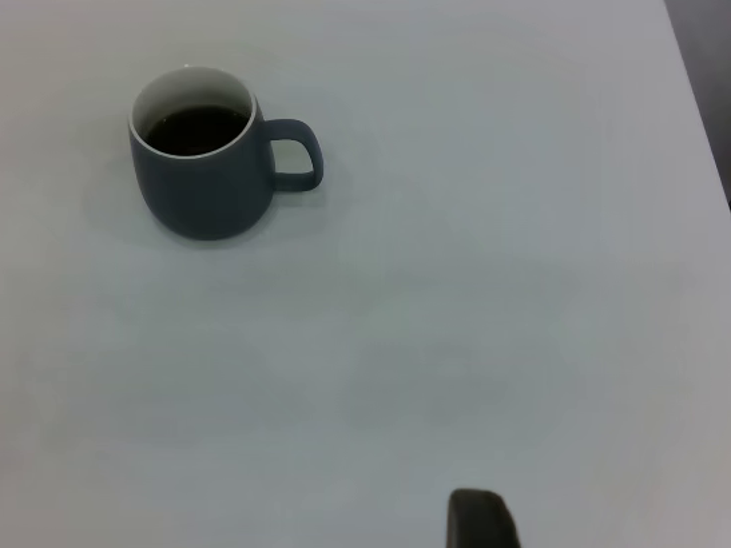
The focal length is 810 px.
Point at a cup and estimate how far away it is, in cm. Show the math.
Position in the image: (211, 195)
Edge pixels: (170, 73), (260, 217)
Apparent size = √((260 - 170)² + (217 - 73)²) = 170 px
True size ≈ 11.5 cm
Depth = focal length · true size / apparent size = 810 · 11.5 / 170 = 54.8 cm
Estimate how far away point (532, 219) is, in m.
0.578
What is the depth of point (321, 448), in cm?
49.4
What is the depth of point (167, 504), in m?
0.477
